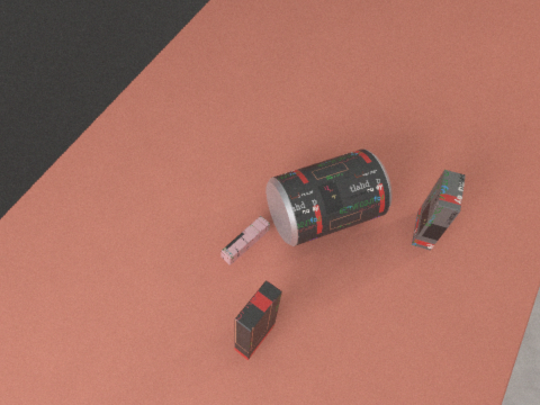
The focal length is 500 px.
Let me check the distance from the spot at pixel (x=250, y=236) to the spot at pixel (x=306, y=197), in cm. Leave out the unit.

8

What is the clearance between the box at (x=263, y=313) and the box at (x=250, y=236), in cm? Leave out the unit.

6

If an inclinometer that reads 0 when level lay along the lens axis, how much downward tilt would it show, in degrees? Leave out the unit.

59

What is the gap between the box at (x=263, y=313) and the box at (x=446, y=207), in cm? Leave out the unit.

17

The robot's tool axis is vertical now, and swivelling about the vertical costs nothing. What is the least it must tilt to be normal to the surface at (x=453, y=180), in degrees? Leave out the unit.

0

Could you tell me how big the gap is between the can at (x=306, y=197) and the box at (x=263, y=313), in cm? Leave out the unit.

7

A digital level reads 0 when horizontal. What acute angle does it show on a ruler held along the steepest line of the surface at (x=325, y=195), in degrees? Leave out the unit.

23

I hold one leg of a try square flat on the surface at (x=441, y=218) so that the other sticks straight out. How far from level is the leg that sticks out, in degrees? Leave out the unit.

0

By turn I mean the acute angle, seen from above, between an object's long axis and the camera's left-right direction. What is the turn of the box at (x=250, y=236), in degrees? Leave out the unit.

47

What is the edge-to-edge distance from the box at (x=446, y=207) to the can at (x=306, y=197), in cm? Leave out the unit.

3

